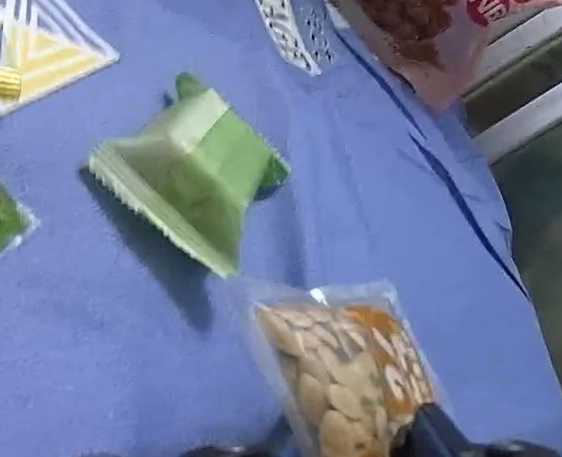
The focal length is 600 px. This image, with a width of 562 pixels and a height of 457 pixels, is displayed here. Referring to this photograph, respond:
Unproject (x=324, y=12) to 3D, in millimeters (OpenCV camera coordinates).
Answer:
(33, -185, 485)

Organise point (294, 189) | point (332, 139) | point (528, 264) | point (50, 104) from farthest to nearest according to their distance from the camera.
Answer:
point (528, 264) > point (332, 139) > point (294, 189) > point (50, 104)

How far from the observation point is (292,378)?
0.150 meters

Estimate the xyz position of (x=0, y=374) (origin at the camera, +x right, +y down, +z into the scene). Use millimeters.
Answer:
(-71, 34, 133)

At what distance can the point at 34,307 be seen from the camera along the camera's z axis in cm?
15.2

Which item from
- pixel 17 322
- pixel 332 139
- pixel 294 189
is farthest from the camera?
pixel 332 139

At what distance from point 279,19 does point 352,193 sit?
16.3 cm

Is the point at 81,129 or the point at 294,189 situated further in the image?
the point at 294,189

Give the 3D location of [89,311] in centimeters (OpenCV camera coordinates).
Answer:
(-5.6, 2.3, 16.5)

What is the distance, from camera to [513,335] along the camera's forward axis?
1.478 ft

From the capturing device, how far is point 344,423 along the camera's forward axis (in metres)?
0.145

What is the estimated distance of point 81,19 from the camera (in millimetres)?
236

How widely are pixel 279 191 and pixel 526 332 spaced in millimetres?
315

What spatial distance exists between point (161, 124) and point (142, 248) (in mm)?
48

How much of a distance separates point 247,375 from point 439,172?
0.349 meters

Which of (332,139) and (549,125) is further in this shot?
(549,125)

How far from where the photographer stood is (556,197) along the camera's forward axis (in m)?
0.644

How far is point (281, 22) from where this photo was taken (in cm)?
41.8

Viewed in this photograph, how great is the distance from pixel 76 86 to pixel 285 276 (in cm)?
11.4

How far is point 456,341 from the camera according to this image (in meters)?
0.351

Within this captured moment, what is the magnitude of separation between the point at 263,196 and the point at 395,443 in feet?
0.465

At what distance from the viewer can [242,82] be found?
0.306m

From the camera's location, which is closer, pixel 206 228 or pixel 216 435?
pixel 216 435
